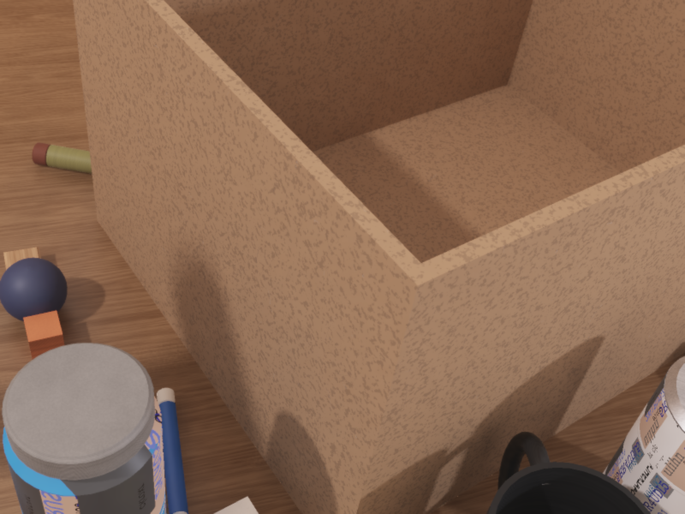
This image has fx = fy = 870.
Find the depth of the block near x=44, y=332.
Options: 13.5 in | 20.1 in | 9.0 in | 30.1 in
20.1 in
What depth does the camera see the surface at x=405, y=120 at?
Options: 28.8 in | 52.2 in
28.8 in
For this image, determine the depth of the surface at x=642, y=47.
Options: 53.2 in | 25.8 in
25.8 in
